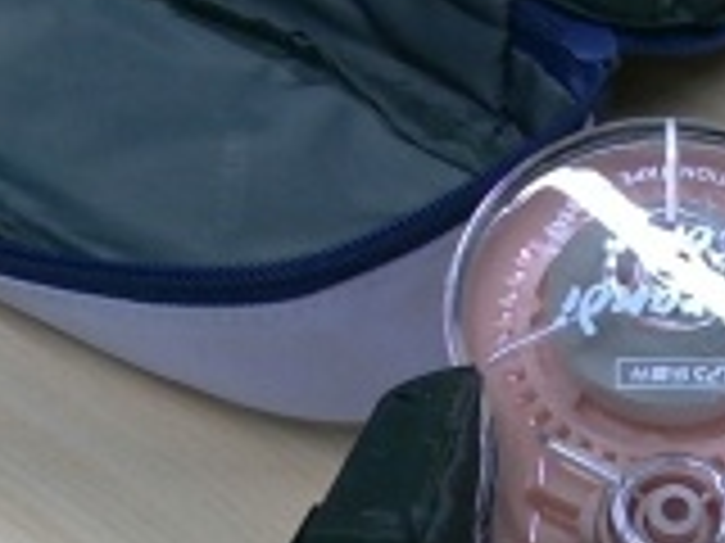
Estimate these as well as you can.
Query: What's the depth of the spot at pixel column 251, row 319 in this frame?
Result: 17.7 centimetres
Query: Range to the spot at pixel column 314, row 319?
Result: 17.7 centimetres
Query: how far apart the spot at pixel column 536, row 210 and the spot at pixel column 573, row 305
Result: 1.2 centimetres
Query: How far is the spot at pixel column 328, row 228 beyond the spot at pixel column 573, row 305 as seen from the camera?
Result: 14.9 centimetres
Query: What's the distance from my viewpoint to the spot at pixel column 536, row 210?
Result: 10.2 centimetres
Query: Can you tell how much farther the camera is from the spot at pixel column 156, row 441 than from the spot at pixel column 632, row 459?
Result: 13.2 centimetres
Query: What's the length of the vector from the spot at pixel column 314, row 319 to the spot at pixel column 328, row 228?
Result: 7.0 centimetres
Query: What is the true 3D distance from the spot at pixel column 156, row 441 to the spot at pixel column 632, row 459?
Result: 14.9 centimetres
